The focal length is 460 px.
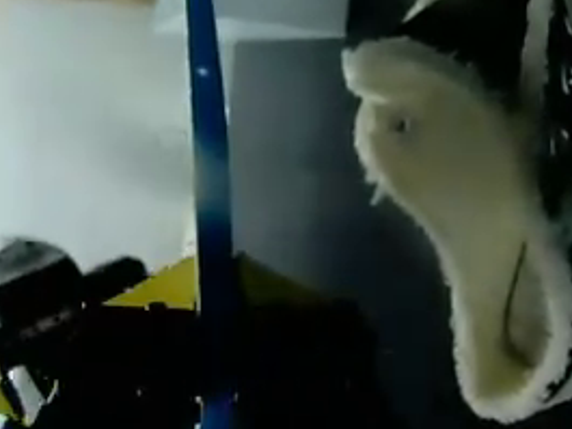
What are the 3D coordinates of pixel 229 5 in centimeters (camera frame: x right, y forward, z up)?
(-4.3, 33.3, 16.4)

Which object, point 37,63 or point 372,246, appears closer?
point 372,246

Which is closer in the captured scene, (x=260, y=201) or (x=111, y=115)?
(x=260, y=201)

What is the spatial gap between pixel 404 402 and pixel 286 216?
0.870 ft

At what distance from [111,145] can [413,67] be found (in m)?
1.533

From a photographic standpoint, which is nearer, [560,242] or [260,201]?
[560,242]

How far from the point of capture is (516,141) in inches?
3.93

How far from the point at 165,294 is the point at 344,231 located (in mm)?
305

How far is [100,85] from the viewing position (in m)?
1.417

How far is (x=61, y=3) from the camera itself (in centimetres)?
128.3

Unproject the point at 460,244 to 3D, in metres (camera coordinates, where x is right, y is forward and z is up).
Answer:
(0.072, 0.181, -0.016)

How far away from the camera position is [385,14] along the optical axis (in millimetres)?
321

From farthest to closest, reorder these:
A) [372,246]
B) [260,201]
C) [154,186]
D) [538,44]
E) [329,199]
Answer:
[154,186] → [260,201] → [329,199] → [372,246] → [538,44]

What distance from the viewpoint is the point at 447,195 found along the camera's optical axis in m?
0.173

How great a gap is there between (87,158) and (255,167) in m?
1.091

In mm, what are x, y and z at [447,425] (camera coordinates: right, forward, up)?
(102, 252, -136)

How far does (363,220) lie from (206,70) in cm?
27.3

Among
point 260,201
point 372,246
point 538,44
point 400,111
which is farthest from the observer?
point 260,201

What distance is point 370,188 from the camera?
0.351m

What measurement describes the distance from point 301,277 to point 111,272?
0.735 feet

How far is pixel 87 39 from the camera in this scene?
135.3cm

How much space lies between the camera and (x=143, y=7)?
1.374 meters

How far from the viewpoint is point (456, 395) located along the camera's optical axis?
24.9cm
